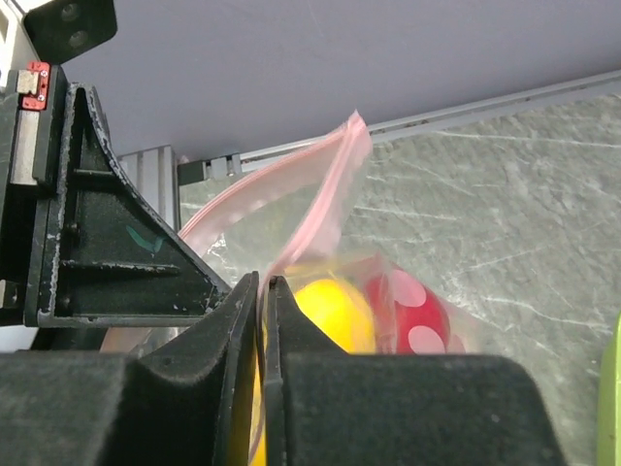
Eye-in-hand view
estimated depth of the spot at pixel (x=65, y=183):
6.2 inches
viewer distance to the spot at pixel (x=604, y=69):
24.3 inches
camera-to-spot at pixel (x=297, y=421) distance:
1.2 inches
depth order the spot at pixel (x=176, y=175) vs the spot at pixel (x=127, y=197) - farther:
the spot at pixel (x=176, y=175)
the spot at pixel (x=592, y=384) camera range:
15.3 inches
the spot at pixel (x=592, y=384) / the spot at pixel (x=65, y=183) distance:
17.4 inches
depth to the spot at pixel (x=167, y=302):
7.0 inches
